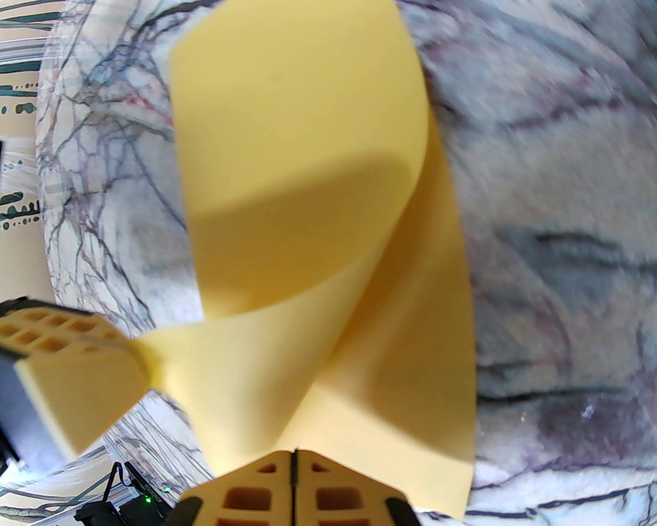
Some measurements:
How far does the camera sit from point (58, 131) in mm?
Approximately 282 mm
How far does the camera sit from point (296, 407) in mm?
Approximately 121 mm
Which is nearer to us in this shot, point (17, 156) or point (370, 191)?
Point (370, 191)
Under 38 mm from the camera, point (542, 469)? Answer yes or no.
No
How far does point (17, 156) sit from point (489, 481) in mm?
Approximately 713 mm
